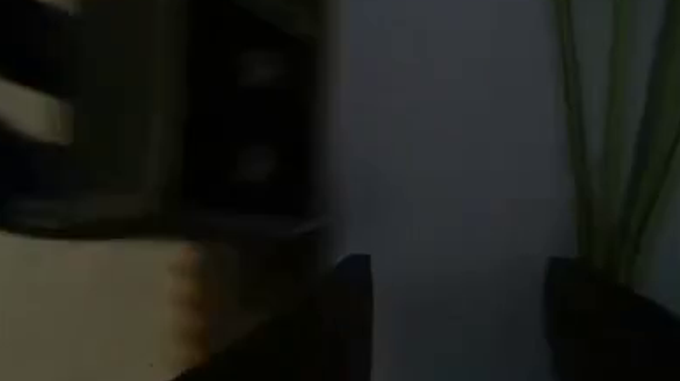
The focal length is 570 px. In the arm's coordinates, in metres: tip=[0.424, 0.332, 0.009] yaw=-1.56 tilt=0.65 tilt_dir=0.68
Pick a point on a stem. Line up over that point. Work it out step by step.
Stem: pixel (571, 79)
Where the gripper would land: (474, 274)
Gap right in the picture ≈ 0.020 m
Gap up in the picture ≈ 0.039 m
Picture right, in the arm's axes = (cos(yaw), sin(yaw)) = (cos(-1.56), sin(-1.56)) = (0.011, -1.000)
Picture up, in the arm's axes = (-sin(yaw), cos(yaw)) = (1.000, 0.011)
Move = gap right * picture right + gap up * picture up = 0.020 * (0.011, -1.000) + 0.039 * (1.000, 0.011) = (0.039, -0.020) m
Target = tip + move = (0.424, 0.332) + (0.039, -0.020) = (0.463, 0.312) m
Length of the move = sqrt(0.039^2 + (-0.020)^2) = 0.044 m
Lined up before moving (within 0.02 m)? 0.044 >= 0.02, so no
